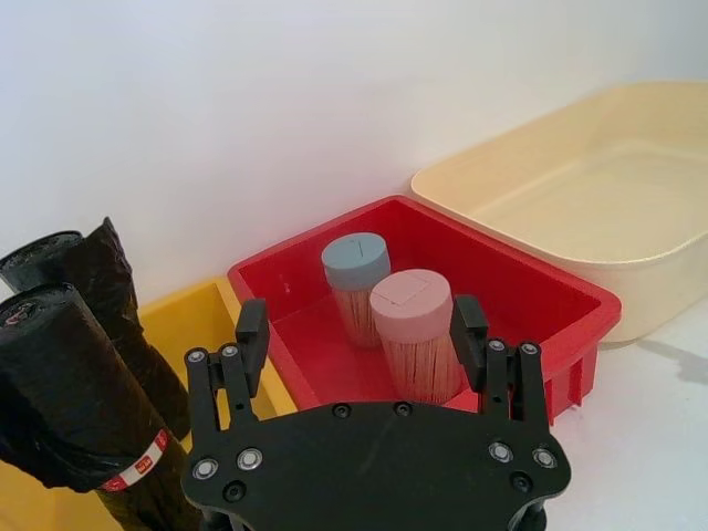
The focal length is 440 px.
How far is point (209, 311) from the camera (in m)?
0.368
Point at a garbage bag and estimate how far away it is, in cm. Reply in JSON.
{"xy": [62, 388], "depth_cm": 17.5}
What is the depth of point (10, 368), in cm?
16.3
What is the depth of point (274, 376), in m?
0.247
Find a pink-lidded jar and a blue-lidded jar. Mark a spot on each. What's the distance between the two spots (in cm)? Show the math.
Pink-lidded jar: at (412, 331), depth ≈ 25.0 cm
Blue-lidded jar: at (356, 270), depth ≈ 30.6 cm
Gap in the image plane ≈ 4.6 cm
Depth gap = 30.6 − 25.0 = 5.6 cm
Straight-line distance = √(gap in the image plane² + depth gap²) = √(4.6² + 5.6²) = 7.2 cm
